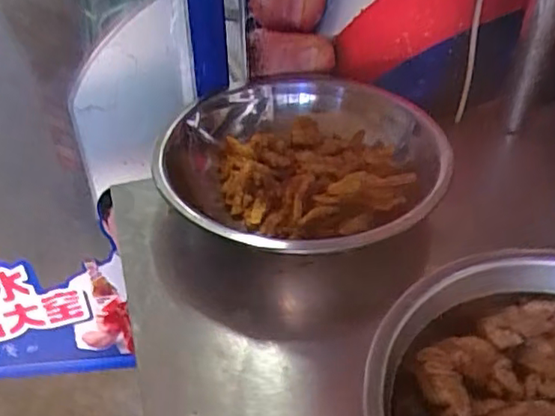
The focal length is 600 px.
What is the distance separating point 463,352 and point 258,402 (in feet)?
0.573

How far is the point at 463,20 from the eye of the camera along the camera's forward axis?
0.891 metres

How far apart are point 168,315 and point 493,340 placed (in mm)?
297

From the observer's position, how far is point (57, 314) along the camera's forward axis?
1021mm

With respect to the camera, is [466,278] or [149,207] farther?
[149,207]

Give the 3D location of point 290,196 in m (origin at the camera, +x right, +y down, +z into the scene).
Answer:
(0.015, -0.012, 0.662)

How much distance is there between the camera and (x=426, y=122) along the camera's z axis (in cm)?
65.6

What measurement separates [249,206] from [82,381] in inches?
38.48

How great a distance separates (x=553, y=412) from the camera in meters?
0.418

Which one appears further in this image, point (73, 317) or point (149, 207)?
point (73, 317)

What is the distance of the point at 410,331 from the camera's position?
0.463 meters

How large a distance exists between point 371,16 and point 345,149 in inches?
10.41

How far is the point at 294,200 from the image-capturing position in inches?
25.67

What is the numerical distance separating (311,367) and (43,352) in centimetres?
73.3

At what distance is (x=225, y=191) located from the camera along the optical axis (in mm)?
680

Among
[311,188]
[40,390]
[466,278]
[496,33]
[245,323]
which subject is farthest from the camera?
[40,390]

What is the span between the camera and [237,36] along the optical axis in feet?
3.733

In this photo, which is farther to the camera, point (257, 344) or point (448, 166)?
point (448, 166)

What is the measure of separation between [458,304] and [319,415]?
0.494ft

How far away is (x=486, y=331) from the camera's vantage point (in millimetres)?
484

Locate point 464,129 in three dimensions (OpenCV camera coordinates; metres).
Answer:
(0.276, -0.115, 0.880)

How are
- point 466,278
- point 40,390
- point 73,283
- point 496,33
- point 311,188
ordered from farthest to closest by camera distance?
1. point 40,390
2. point 73,283
3. point 496,33
4. point 311,188
5. point 466,278

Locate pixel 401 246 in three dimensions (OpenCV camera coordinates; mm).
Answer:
(155, 49, 737)
